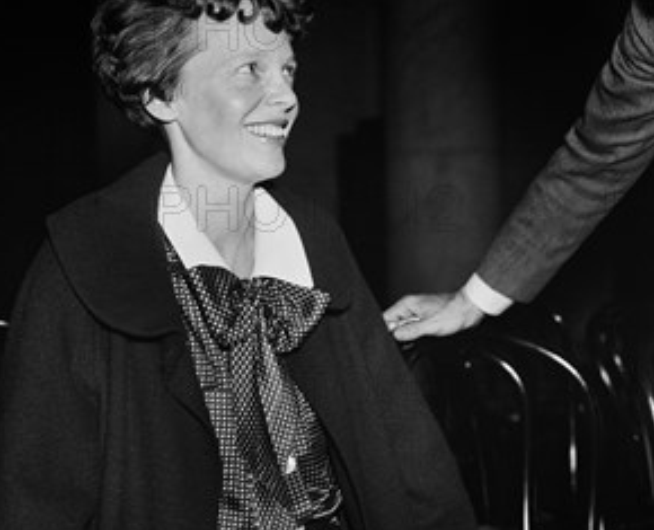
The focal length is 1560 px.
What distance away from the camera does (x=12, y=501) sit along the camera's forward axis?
1.80 meters

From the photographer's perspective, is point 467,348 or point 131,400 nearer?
point 131,400

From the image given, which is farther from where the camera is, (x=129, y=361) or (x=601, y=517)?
(x=601, y=517)

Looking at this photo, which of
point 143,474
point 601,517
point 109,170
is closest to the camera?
point 143,474

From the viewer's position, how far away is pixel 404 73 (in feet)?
20.4

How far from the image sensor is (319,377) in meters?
2.05

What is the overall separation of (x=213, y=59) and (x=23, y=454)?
58 cm

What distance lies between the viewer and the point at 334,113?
816 centimetres

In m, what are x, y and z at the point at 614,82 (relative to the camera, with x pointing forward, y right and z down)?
(2.34, 0.43, -0.27)

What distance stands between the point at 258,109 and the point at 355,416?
42 centimetres

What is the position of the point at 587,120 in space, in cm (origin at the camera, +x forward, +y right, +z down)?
(240, 40, -22)

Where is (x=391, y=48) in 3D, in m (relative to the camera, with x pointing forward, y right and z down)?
(6.28, 0.26, -0.86)

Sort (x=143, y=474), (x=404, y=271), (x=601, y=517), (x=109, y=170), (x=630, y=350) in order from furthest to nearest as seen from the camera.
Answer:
(x=109, y=170), (x=404, y=271), (x=630, y=350), (x=601, y=517), (x=143, y=474)

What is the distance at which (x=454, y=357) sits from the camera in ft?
9.61

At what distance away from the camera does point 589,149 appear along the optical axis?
2420mm

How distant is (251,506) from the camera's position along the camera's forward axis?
6.41 feet

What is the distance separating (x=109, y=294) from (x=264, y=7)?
1.48 feet

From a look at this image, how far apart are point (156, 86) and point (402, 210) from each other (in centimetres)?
421

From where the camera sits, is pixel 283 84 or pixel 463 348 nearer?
pixel 283 84

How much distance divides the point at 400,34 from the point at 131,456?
14.9 feet

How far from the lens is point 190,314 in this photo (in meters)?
1.97

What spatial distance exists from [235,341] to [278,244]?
18cm

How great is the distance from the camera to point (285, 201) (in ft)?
7.08
